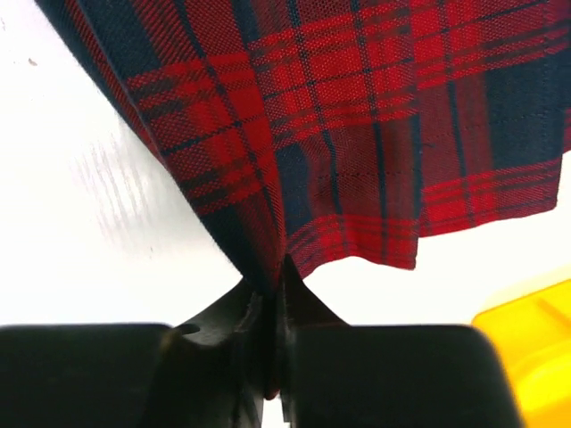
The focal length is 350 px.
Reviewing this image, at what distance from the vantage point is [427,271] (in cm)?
23.7

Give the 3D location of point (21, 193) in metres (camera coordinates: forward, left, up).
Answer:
(0.148, 0.113, 0.010)

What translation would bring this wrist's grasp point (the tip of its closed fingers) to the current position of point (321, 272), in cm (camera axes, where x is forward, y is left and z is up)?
(6.4, -2.6, -1.4)

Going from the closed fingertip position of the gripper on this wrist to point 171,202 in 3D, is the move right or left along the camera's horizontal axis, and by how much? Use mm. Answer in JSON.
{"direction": "left", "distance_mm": 50}

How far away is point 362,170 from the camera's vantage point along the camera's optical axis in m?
0.164

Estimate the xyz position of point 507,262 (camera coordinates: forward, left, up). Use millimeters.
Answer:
(254, -160, -33)

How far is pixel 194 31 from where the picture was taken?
0.379 feet

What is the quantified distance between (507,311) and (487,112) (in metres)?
0.184

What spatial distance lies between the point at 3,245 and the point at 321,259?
150mm

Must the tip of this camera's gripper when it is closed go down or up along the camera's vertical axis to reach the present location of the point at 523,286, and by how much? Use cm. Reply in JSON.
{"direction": "down", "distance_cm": 3.6}

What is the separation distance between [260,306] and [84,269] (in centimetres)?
12.4

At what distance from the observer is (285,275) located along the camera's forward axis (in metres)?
0.116

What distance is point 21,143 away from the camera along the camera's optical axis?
139 mm

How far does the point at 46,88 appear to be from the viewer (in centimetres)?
13.2

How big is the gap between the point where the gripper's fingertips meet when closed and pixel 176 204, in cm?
5.7

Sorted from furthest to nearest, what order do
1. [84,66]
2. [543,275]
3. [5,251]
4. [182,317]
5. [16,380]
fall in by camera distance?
[543,275] → [182,317] → [5,251] → [84,66] → [16,380]

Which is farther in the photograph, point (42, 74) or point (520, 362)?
point (520, 362)

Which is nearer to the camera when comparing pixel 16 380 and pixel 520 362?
pixel 16 380

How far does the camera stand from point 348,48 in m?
0.139

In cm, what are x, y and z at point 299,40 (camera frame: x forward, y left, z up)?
(13.5, -0.5, 6.8)

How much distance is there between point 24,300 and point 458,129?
224mm

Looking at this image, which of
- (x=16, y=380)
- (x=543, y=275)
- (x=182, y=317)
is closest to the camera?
(x=16, y=380)

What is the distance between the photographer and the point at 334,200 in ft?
0.570

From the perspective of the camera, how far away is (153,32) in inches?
4.36

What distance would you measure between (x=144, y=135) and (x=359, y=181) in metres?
0.097

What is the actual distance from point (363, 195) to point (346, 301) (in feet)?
0.295

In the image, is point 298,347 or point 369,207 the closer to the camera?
point 298,347
